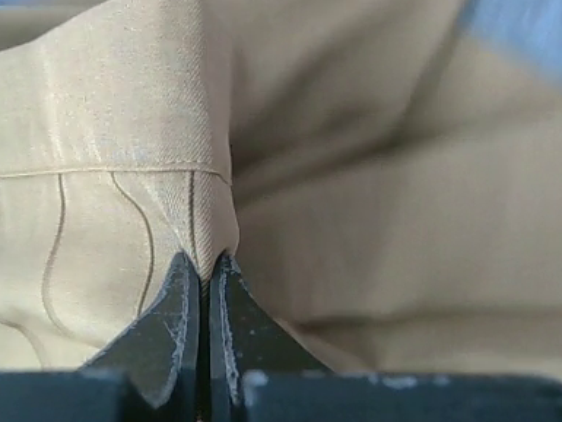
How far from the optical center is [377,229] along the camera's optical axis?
27.7 cm

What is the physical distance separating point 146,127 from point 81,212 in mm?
42

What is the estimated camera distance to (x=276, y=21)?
0.285 m

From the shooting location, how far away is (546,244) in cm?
26.6

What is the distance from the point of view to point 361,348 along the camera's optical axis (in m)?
0.278

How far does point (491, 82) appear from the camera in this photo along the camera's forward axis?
273 millimetres

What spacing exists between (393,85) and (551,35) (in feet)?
0.235

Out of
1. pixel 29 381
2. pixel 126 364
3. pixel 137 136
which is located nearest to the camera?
pixel 29 381

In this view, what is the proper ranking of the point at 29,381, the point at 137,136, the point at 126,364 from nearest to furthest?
1. the point at 29,381
2. the point at 126,364
3. the point at 137,136

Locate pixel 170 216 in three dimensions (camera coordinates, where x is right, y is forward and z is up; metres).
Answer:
(-0.029, 0.147, -0.001)

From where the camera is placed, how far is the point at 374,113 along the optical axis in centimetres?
27.9

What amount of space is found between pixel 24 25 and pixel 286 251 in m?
0.170

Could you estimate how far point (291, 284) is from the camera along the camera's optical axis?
281 mm

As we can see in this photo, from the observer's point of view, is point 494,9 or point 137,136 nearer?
point 137,136

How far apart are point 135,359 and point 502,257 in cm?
22.2

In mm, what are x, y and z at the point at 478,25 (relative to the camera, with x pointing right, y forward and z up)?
(91, 274, 87)

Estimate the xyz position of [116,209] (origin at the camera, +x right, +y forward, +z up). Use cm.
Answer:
(-4.9, 16.5, 0.0)

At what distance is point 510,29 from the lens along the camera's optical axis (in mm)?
272

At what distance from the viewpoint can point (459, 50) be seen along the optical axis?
0.275 m

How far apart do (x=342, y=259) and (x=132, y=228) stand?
0.137 m

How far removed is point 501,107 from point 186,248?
0.625ft

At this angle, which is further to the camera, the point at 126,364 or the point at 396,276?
the point at 396,276

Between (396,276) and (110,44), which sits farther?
(396,276)
